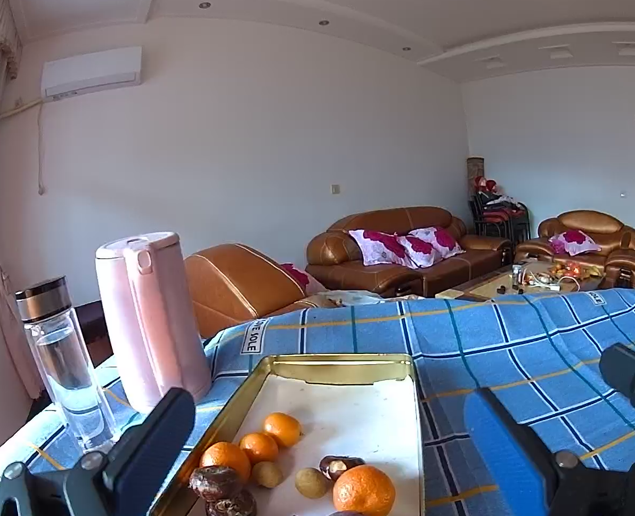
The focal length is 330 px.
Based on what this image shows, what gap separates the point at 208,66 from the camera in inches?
90.31

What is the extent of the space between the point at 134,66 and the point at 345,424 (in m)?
2.651

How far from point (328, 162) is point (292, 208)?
598 mm

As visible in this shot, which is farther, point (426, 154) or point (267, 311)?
point (426, 154)

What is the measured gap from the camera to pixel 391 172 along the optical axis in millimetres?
3459

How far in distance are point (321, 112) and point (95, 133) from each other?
202.4 centimetres

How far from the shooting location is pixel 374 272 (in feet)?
7.533

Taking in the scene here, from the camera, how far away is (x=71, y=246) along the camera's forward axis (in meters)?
1.871

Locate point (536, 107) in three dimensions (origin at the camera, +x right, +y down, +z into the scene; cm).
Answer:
(286.3, -212.3, 330.9)

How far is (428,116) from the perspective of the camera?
12.343 feet

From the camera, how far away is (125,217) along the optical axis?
2.101m

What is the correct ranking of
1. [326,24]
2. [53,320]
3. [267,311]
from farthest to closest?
[326,24]
[267,311]
[53,320]

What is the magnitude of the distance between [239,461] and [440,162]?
4.314m

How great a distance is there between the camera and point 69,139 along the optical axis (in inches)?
69.67

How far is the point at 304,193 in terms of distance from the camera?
2913mm

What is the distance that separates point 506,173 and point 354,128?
7.589 feet

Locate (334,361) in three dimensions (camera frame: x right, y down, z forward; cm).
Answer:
(2.2, 13.3, 40.3)

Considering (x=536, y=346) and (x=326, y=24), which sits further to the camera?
(x=326, y=24)

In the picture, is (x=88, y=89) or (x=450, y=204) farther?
(x=450, y=204)

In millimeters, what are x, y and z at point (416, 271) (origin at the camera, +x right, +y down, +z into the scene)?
(767, 92, 2442)

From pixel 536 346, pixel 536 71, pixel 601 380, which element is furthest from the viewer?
pixel 536 71

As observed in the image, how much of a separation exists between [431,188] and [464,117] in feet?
5.045

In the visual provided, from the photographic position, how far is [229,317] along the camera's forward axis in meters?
1.399
